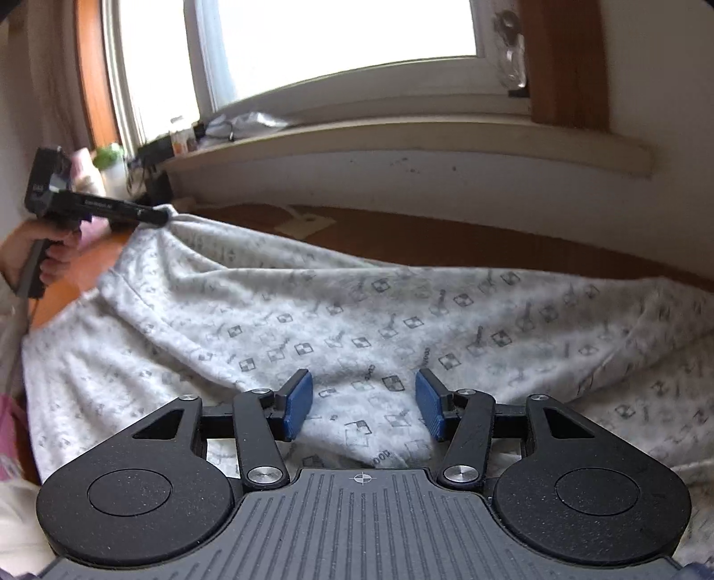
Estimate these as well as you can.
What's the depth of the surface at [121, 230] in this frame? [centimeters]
63.8 centimeters
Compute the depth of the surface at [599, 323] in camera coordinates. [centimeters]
17.4 centimeters
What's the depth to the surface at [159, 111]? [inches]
34.6 inches
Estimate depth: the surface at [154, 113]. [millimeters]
907 millimeters
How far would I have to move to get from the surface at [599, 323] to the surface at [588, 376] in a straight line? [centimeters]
4.6 centimeters
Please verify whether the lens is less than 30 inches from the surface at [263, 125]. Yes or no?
yes
